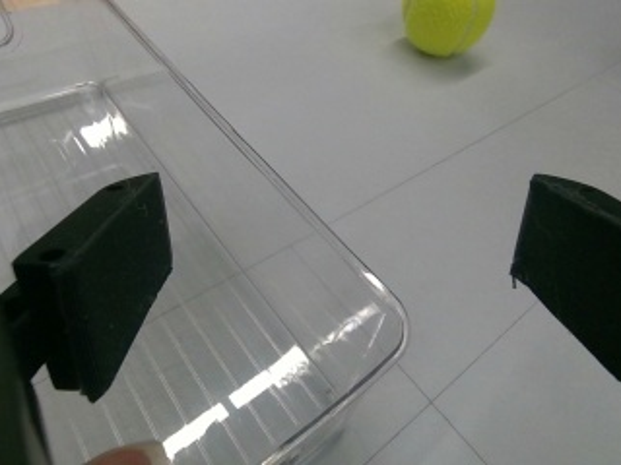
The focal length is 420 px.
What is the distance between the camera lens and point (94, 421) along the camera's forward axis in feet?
0.47

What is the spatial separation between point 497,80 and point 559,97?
4.8 cm

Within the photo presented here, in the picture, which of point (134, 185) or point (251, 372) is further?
point (251, 372)

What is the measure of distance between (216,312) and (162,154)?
0.343ft

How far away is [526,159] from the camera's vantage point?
262 millimetres

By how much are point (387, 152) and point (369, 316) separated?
0.11 meters

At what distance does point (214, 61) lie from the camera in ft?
0.98

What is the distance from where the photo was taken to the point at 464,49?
315 mm

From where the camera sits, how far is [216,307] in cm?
17.7

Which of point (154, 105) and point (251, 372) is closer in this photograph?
point (251, 372)

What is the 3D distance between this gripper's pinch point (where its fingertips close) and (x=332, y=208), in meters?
0.11

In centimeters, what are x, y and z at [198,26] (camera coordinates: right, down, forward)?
(-8.8, -16.3, 33.2)

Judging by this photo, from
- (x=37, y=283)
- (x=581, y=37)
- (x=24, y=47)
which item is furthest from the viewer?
(x=581, y=37)

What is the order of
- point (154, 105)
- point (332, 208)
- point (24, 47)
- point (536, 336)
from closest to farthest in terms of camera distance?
point (536, 336)
point (332, 208)
point (154, 105)
point (24, 47)

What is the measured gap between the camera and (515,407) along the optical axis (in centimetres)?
16.2

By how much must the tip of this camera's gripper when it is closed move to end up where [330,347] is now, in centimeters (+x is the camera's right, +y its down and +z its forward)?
(0.2, 5.1, 6.3)

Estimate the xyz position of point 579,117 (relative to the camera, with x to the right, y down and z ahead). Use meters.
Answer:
(0.195, -0.084, 0.300)

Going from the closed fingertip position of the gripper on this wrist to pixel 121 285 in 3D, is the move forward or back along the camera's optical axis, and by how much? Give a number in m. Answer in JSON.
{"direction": "back", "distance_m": 0.028}

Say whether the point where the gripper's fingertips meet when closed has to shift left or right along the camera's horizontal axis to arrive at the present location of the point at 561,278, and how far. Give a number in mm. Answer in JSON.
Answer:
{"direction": "right", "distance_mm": 45}

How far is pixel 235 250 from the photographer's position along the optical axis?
196 mm

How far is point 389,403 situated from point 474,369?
40 mm

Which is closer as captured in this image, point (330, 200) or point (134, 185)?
point (134, 185)

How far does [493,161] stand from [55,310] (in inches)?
9.89

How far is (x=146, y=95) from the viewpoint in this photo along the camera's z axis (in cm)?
26.6

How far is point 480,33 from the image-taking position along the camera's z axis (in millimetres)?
307

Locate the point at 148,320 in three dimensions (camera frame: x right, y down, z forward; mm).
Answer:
(-65, 35, 170)

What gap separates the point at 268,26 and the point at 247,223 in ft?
0.69
